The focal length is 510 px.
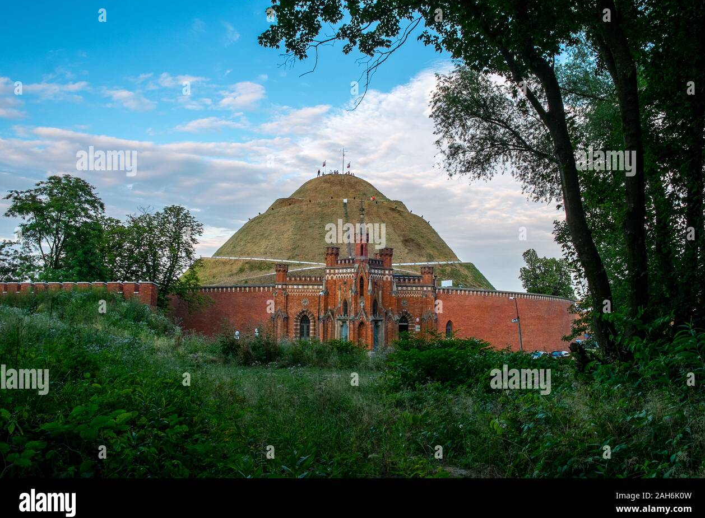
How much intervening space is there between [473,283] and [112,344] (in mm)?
59066

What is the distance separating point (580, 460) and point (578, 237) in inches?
171

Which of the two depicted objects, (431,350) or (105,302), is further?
(105,302)

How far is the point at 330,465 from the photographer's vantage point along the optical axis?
5675 millimetres

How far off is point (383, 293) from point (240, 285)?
12.8 metres

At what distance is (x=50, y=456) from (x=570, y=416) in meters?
5.68

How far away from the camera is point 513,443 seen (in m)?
6.47

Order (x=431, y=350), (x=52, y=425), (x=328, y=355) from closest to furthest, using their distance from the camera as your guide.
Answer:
(x=52, y=425) < (x=431, y=350) < (x=328, y=355)

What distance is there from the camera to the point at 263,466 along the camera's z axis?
5.42m

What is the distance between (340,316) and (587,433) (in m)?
37.0

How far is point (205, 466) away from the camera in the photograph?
5346mm

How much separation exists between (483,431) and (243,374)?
29.0ft

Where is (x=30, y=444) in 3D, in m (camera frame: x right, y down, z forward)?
(-2.74, 1.58, 4.37)

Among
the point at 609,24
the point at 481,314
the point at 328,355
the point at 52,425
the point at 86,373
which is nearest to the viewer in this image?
the point at 52,425

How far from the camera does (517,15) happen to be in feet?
27.7

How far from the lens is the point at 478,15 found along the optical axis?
864 cm

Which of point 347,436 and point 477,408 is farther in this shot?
point 477,408

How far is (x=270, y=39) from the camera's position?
10.0 metres

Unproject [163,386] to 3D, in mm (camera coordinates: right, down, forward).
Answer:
(-2794, 1887, 7620)

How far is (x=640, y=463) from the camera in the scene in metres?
5.27

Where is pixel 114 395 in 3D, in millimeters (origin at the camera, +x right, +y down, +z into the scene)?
(-2885, 1656, 6226)

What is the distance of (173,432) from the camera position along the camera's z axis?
5603 millimetres

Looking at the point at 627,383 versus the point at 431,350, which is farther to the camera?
the point at 431,350
